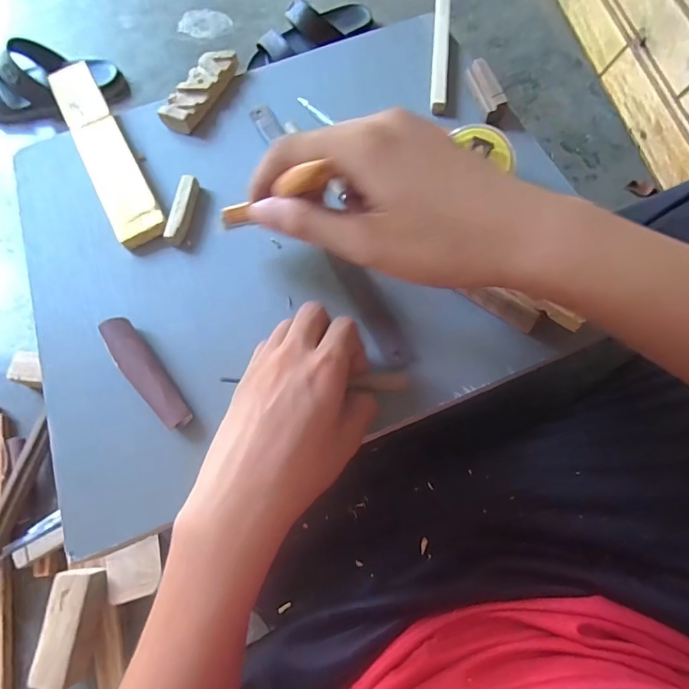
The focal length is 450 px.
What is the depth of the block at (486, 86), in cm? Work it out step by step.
Edge pixels: (472, 61), (499, 120)
Physical size ≈ 6.2 cm
Apparent size = √((499 - 472)² + (120 - 61)²) = 65 px
Distance from the camera = focal length · physical size / apparent size = 450 · 6.2 / 65 = 42.9 cm
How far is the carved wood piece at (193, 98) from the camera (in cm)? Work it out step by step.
Edge pixels: (233, 51), (169, 129)
Physical size ≈ 10.3 cm
Apparent size = √((233 - 169)² + (129 - 51)²) = 101 px
Distance from the camera = focal length · physical size / apparent size = 450 · 10.3 / 101 = 45.9 cm
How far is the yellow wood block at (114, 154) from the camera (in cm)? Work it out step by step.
Edge pixels: (61, 68), (147, 242)
Physical size ≈ 18.7 cm
Apparent size = √((147 - 61)² + (242 - 68)²) = 194 px
Distance from the camera = focal length · physical size / apparent size = 450 · 18.7 / 194 = 43.4 cm
